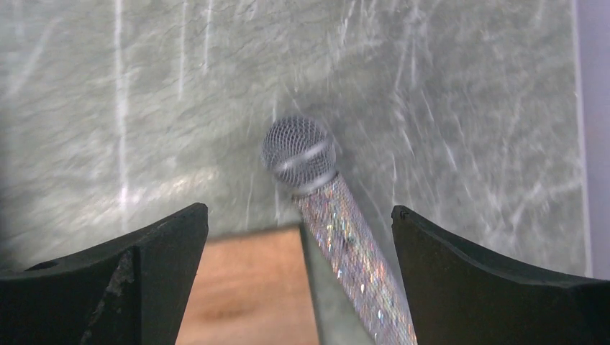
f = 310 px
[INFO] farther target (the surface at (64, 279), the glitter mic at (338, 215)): The glitter mic at (338, 215)
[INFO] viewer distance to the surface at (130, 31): 22 cm
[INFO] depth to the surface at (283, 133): 21 cm
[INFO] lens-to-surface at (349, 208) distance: 22 cm
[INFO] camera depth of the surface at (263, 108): 23 cm
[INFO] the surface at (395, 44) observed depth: 23 cm
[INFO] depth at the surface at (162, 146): 23 cm
